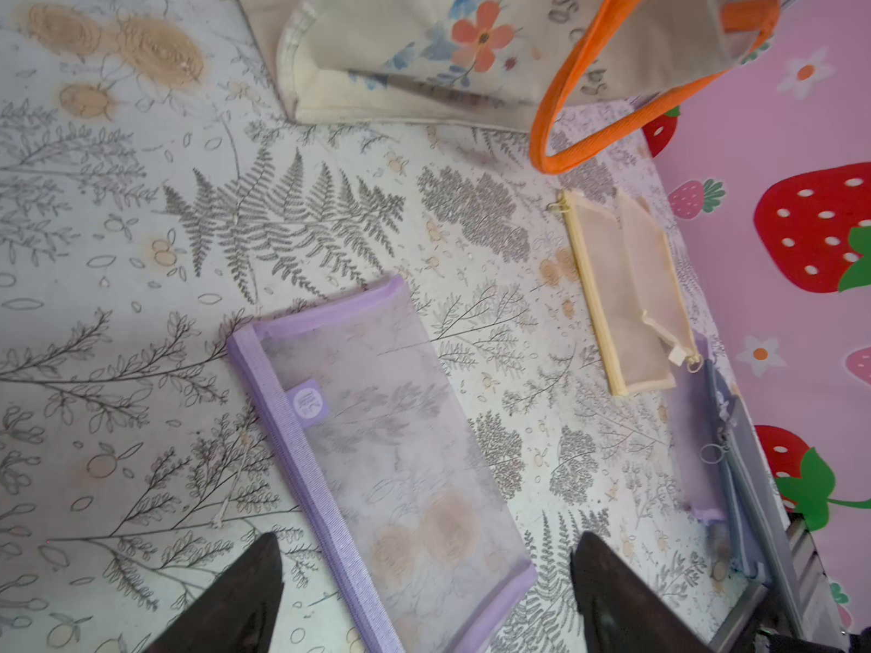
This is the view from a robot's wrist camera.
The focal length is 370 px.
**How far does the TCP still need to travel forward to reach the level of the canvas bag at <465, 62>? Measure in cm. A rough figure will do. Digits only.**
24

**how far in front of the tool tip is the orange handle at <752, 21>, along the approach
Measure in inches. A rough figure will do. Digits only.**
9

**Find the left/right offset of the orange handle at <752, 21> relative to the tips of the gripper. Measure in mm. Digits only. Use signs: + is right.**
+210

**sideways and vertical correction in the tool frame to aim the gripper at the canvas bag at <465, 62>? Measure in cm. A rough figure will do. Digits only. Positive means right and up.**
[+2, +13]

